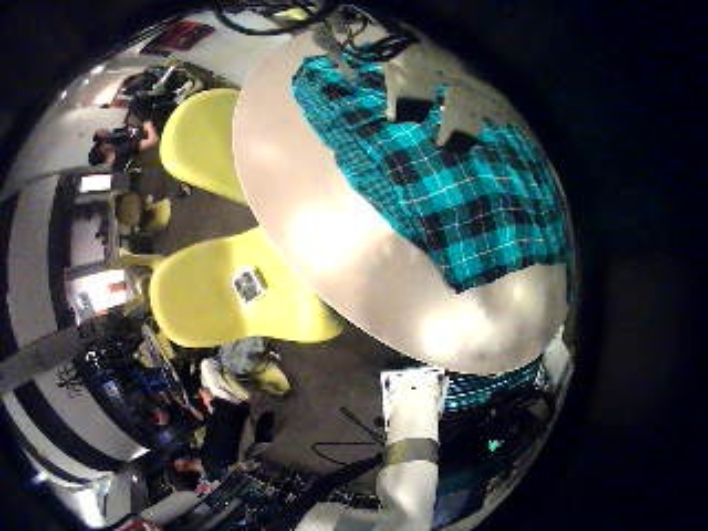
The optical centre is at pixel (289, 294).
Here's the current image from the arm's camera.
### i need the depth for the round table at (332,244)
about 22.4cm

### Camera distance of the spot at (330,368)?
about 120.3cm

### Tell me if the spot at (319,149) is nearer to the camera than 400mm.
yes

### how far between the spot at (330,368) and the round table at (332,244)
about 120.4cm

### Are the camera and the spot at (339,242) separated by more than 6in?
yes

